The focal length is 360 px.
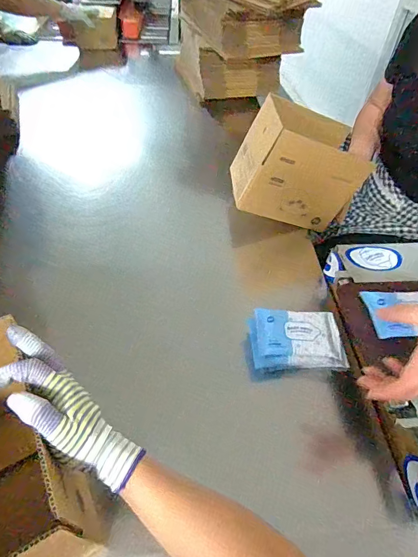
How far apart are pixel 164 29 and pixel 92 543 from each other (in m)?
2.488

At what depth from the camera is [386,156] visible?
96.1cm

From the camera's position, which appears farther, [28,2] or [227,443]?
[28,2]

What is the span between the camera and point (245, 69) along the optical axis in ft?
4.077

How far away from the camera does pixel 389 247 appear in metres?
0.713

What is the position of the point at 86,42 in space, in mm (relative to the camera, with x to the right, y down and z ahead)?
(-620, -1198, 1838)

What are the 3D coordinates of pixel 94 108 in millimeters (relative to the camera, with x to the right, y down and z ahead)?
(-618, -926, 1965)

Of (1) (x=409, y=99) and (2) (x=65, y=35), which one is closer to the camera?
(1) (x=409, y=99)

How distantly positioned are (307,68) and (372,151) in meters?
1.328

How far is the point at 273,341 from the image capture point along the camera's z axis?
1.877ft

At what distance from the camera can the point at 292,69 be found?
2.056 m

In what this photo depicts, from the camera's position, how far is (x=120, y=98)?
201.7cm

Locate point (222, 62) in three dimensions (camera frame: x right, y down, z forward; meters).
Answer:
(0.047, -0.731, 1.223)

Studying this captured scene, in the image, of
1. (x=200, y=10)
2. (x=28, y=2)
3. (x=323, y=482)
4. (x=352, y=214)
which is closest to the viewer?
(x=323, y=482)

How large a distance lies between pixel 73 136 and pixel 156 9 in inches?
40.87

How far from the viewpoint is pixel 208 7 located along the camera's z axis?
1158 mm

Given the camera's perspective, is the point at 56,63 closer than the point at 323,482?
No

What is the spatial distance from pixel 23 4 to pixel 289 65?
1.366m

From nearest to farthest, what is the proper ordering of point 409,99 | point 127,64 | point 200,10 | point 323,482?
point 323,482 → point 409,99 → point 200,10 → point 127,64

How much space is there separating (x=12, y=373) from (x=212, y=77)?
1.229 m

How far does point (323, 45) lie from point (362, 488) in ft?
6.759

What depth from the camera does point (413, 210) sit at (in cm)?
93.4

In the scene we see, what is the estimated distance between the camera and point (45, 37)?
178.1cm
